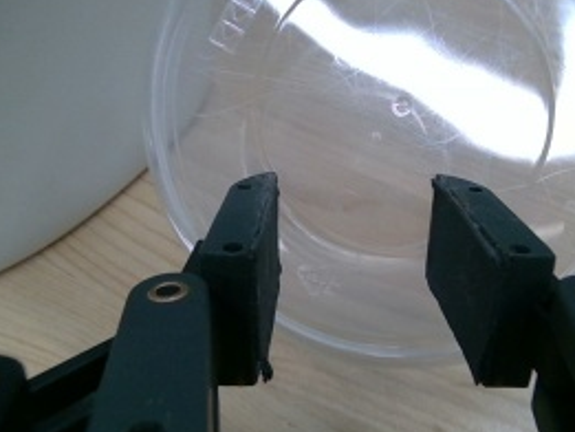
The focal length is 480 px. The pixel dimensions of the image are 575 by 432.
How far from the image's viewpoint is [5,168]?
0.149 metres

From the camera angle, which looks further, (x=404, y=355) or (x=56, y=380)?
(x=404, y=355)

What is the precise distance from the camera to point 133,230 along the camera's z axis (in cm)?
18.1

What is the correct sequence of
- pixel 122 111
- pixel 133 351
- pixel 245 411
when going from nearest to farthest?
pixel 133 351 < pixel 245 411 < pixel 122 111

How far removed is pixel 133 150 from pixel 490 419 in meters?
0.154

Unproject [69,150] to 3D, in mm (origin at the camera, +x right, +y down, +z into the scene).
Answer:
(-72, -22, 163)

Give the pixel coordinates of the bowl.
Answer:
[421, 76]

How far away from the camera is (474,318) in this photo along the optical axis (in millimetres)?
80

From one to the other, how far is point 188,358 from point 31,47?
115mm

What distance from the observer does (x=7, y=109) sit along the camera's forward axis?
140 mm

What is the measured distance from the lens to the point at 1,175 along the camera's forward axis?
14.9cm

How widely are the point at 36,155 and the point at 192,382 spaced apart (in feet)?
0.411

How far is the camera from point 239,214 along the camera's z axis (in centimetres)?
8.9

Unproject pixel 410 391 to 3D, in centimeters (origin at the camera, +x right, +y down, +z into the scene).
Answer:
(3.6, 5.1, 14.0)

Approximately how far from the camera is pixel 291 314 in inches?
6.15

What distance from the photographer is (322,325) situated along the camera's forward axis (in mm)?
154

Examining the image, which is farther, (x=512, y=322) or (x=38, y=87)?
(x=38, y=87)
